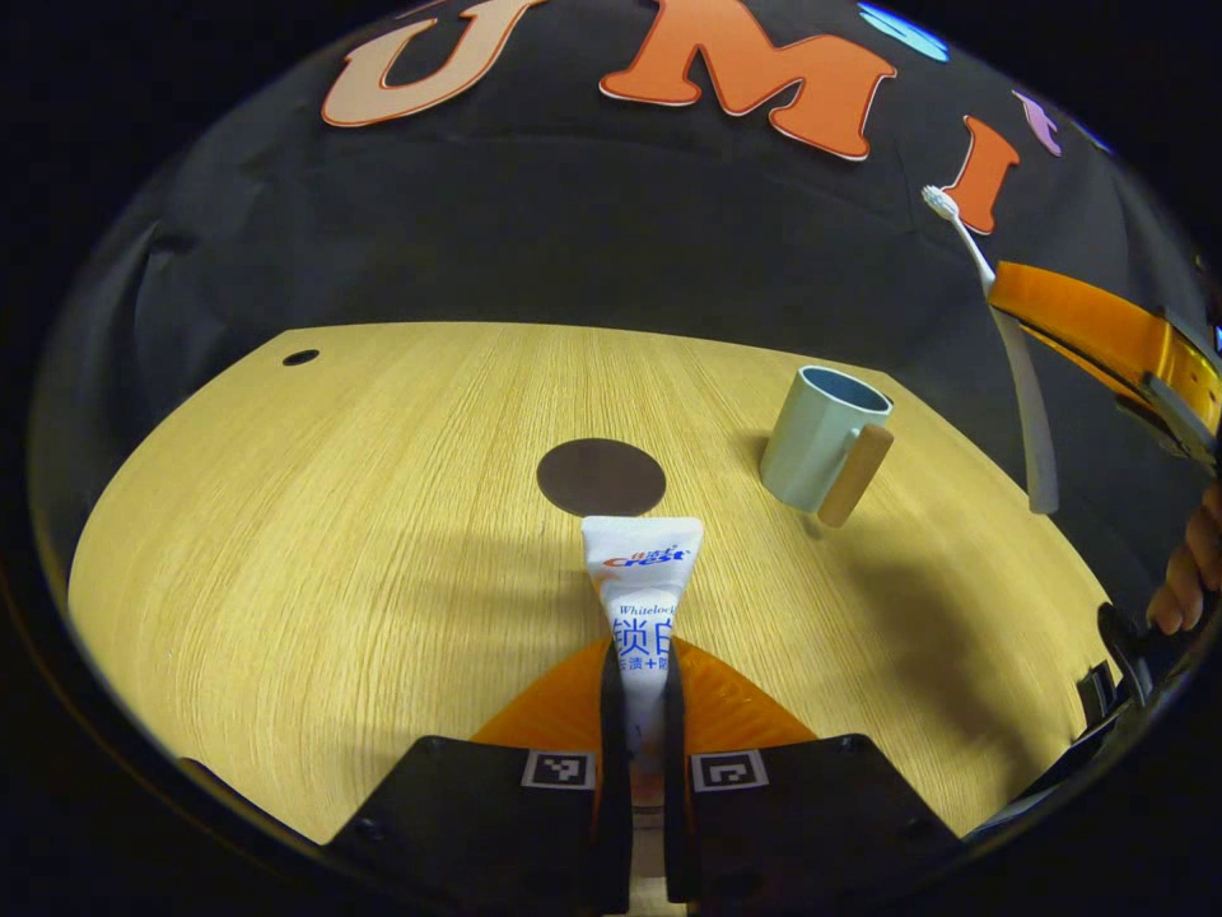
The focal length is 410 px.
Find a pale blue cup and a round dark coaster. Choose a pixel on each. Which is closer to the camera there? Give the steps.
Pale blue cup: pixel (822, 434), depth: about 29.5 cm
Round dark coaster: pixel (602, 478), depth: about 32.7 cm
Comparison: 29.5 < 32.7
Closer to the camera: pale blue cup
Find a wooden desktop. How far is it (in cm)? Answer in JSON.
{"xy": [335, 535], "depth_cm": 22.3}
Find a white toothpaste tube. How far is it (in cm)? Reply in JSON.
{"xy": [643, 589], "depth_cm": 14.5}
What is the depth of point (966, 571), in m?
0.300
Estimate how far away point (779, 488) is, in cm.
34.1
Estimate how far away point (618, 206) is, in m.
0.416
